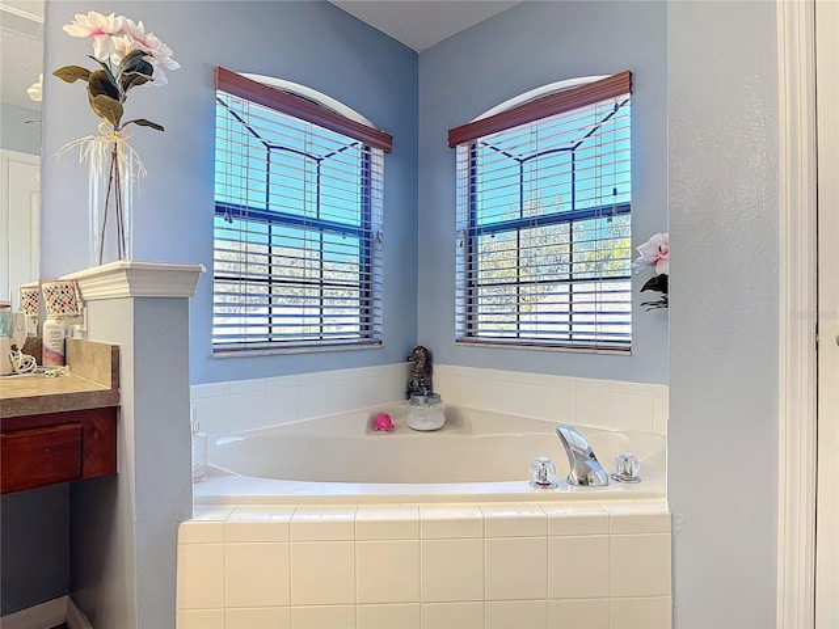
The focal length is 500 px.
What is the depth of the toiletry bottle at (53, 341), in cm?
155.9
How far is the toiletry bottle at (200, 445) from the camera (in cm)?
156.7
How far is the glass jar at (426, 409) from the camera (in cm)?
248.0
